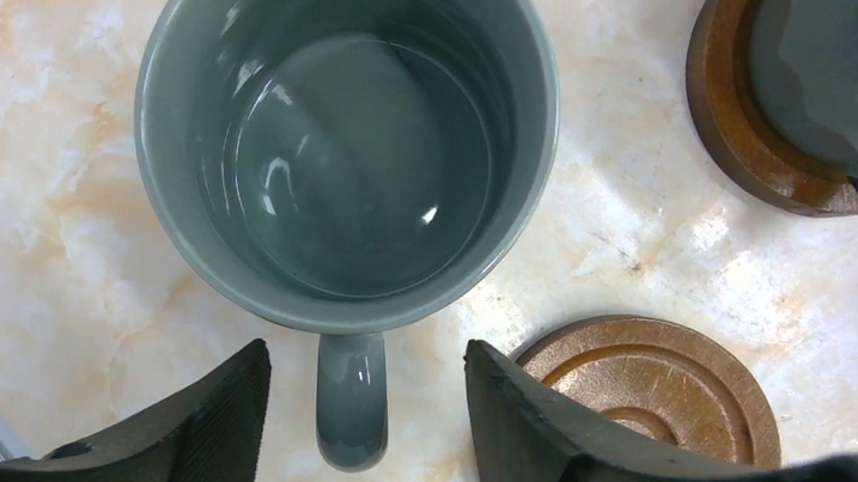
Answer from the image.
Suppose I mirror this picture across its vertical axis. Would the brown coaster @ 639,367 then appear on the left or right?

left

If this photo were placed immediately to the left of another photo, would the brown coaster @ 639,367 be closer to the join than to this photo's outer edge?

yes

